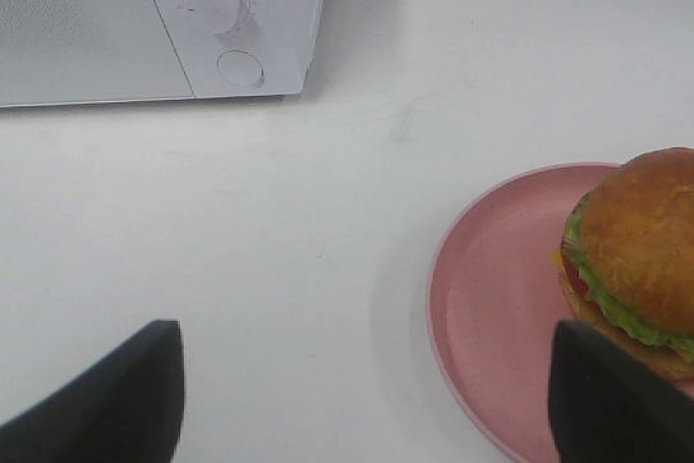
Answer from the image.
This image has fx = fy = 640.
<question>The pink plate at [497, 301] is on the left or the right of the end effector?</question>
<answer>right</answer>
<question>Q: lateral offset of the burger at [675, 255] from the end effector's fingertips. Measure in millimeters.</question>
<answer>right: 136 mm</answer>
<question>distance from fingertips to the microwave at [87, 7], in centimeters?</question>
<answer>approx. 44.6 cm</answer>
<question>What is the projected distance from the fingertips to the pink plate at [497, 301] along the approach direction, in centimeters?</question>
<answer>approx. 23.4 cm</answer>
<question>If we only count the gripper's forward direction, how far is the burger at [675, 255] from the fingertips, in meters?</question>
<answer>approx. 0.148 m</answer>
